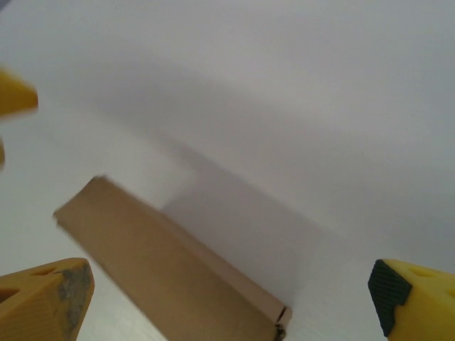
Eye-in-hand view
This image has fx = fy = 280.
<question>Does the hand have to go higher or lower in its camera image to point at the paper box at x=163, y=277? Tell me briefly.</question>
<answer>Down, toward the paper box at x=163, y=277.</answer>
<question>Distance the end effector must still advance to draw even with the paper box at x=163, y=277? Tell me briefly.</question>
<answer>Roughly 4.3 cm.</answer>
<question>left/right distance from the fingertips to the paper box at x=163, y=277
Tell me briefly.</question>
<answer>Something like 3.7 cm left.</answer>
